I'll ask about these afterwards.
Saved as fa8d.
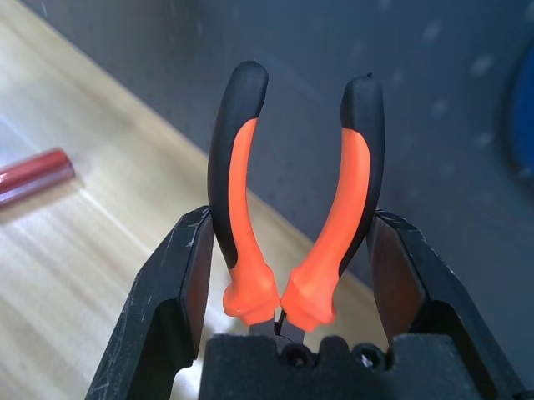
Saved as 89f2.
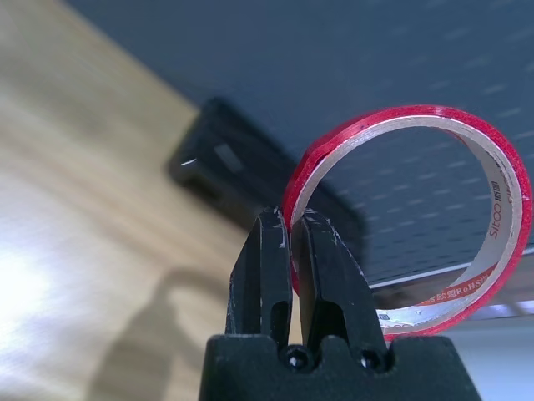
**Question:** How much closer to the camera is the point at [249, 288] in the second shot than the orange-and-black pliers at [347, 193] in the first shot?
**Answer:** 25 millimeters

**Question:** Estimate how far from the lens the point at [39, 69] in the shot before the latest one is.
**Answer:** 308 millimeters

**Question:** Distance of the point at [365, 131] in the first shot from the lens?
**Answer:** 106 millimeters

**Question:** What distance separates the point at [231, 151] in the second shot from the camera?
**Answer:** 253 millimeters

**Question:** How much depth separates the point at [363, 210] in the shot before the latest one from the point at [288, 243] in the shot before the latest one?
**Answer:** 165 millimeters

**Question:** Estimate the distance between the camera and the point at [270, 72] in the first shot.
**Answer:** 201 millimeters

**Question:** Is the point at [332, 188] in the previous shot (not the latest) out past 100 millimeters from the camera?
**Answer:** yes

